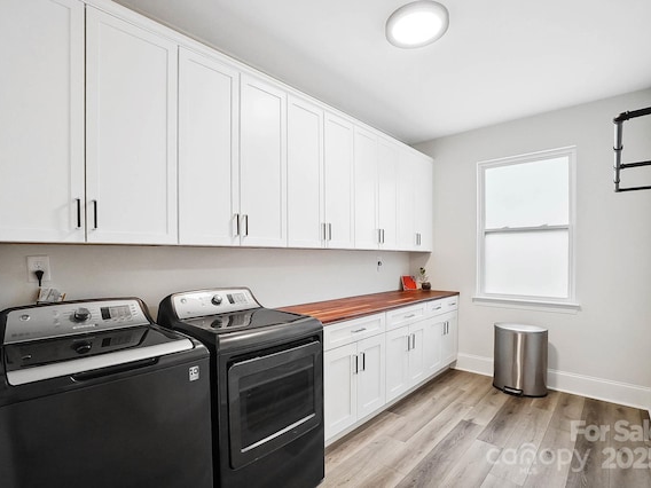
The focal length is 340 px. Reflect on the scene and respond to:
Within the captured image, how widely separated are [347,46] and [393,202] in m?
1.61

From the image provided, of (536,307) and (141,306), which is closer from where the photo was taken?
(141,306)

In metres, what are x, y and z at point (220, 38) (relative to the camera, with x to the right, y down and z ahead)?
(-0.67, -1.32, 2.14)

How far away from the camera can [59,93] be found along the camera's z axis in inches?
55.3

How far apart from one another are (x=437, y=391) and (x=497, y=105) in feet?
9.26

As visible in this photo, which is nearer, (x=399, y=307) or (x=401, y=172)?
(x=399, y=307)

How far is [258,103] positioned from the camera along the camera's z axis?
216cm

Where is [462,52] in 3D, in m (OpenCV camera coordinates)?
(0.94, -1.32, 2.31)

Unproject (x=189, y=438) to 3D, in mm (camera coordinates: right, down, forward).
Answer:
(-535, 764, 1312)

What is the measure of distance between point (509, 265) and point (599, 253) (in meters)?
0.78

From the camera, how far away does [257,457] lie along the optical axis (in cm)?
157

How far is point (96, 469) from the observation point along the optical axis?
1083 millimetres

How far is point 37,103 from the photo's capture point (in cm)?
135

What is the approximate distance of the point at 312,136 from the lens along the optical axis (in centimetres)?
255

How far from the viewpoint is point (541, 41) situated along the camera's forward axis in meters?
2.22

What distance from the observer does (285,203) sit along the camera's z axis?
2351 mm

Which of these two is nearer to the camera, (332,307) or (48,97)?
(48,97)

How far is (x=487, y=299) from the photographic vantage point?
375 centimetres

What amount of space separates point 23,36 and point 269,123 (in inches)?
48.6

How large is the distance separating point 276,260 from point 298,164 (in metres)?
0.77

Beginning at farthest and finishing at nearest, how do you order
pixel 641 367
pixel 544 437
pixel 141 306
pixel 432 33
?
1. pixel 641 367
2. pixel 544 437
3. pixel 432 33
4. pixel 141 306

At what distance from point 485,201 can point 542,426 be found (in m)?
2.27

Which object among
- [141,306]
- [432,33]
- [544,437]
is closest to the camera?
[141,306]
